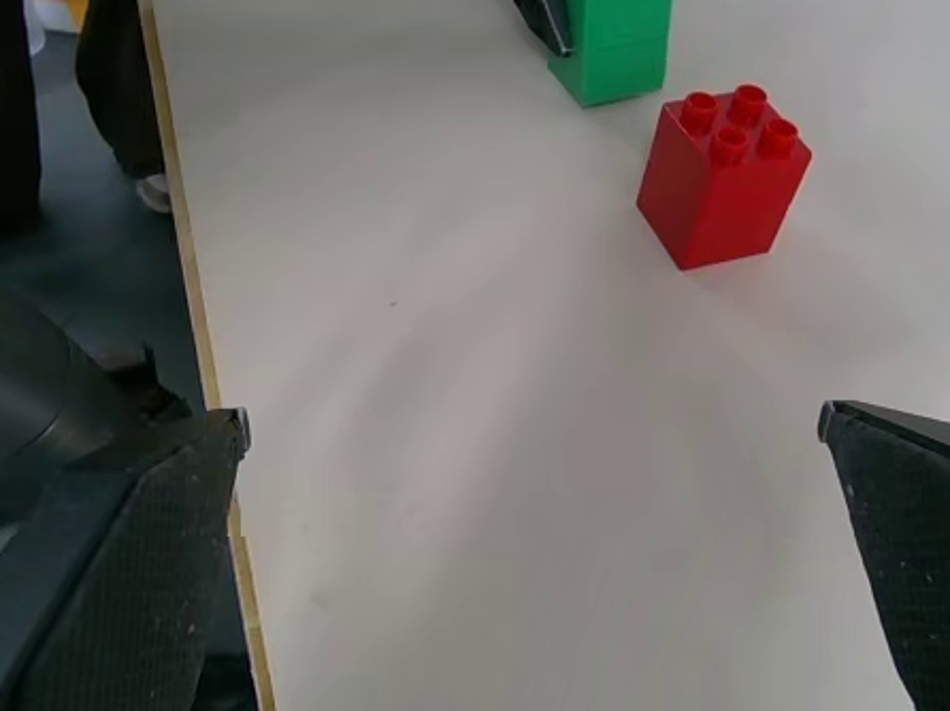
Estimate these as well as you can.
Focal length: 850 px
Edge to edge, the block located at x=729, y=162 spans 0.049 m.
The block located at x=729, y=162 has a depth from the camera of 0.217 m.
